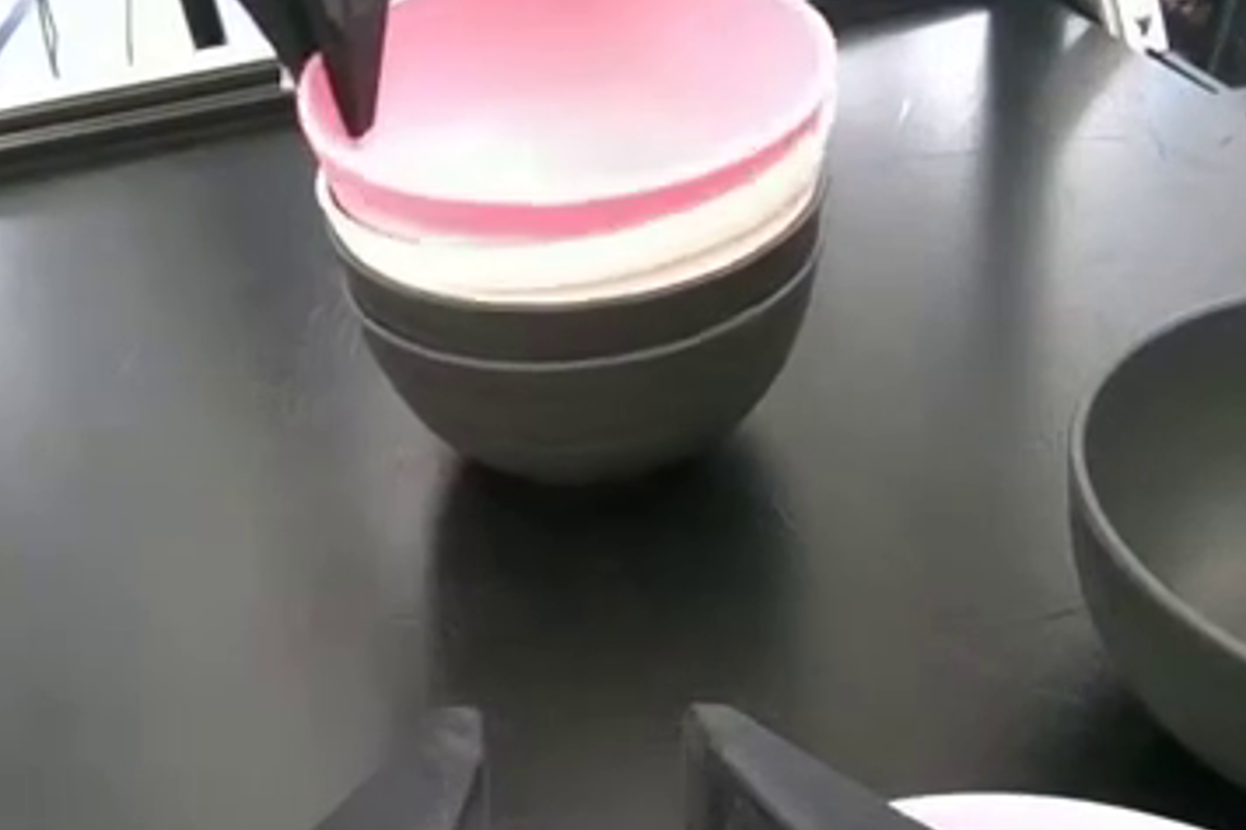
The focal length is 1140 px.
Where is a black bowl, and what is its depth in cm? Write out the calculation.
Location: (572, 418)
Endpoints: (416, 412), (786, 357)
Span in pixels = √((786 - 416)² + (412 - 357)²) = 374 px
Actual span ≈ 11.0 cm
Depth = focal length · actual span / span in pixels = 1140 · 11.0 / 374 = 33.5 cm
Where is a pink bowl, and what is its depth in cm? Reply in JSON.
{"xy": [603, 78], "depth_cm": 37.0}
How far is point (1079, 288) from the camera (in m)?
0.429
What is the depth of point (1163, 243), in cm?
44.1
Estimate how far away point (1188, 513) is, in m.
0.294
